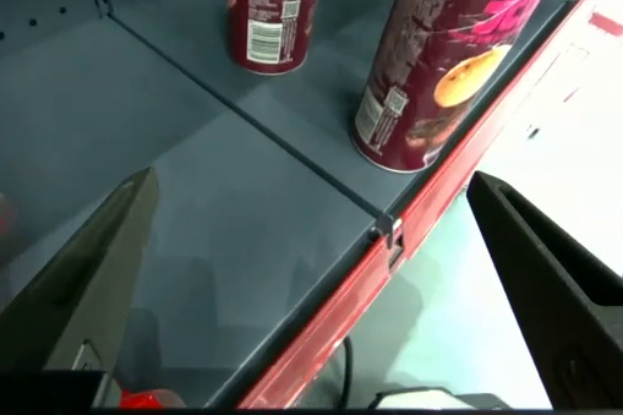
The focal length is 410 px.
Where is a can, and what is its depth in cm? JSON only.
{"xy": [462, 12], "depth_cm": 18.9}
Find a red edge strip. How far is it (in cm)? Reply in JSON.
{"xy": [274, 394], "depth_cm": 21.2}
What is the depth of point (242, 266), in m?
0.233
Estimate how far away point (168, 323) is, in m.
0.211
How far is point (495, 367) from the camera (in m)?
1.162
